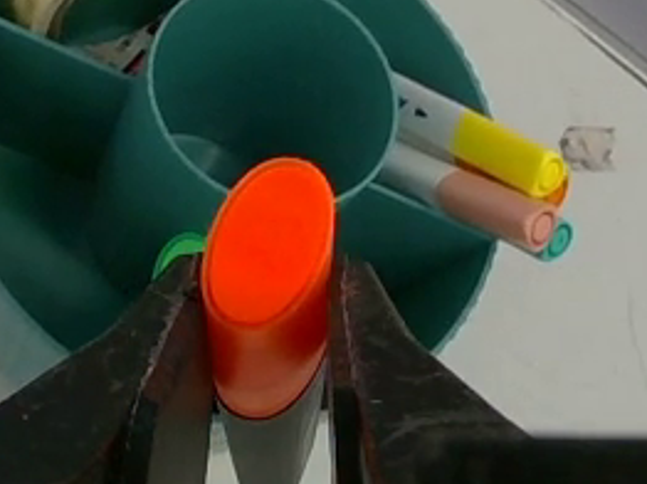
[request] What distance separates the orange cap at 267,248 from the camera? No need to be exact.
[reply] I'd say 13 cm.
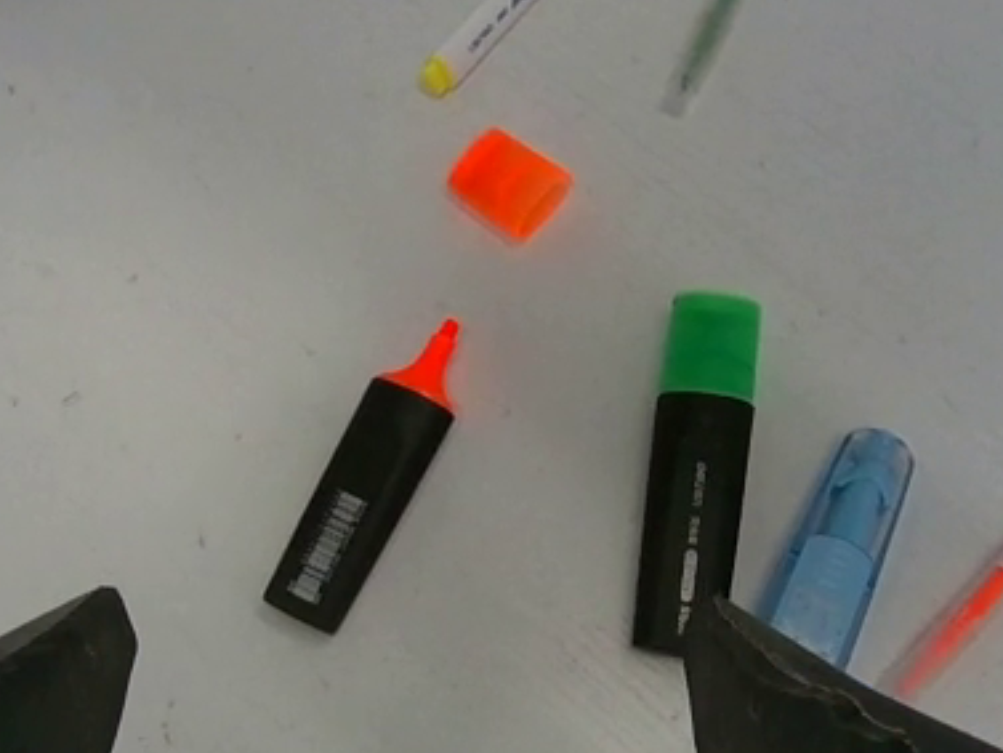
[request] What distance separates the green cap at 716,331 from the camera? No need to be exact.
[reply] I'd say 30 cm.
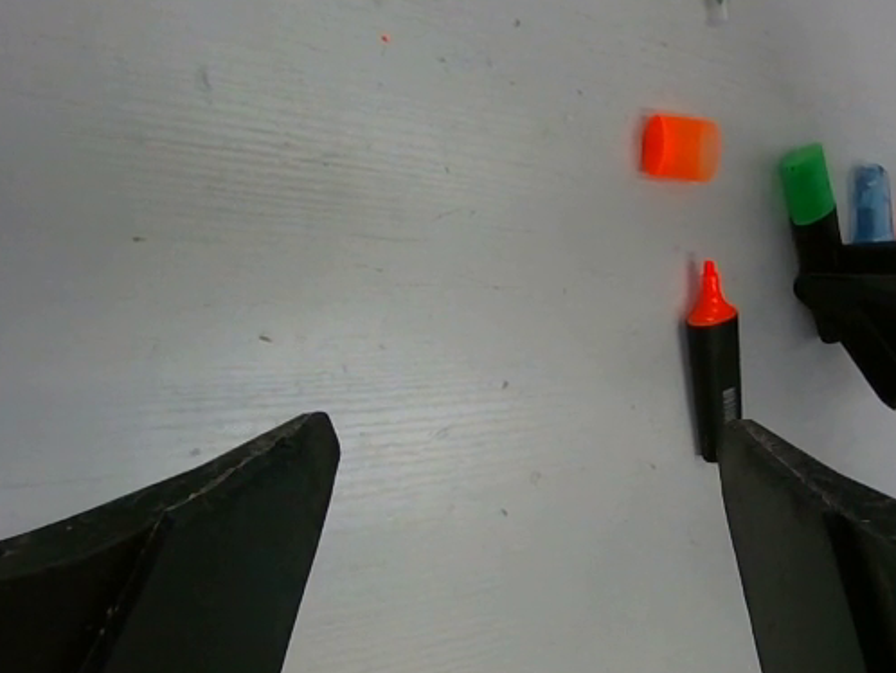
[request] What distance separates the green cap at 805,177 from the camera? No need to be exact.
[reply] I'd say 34 cm.
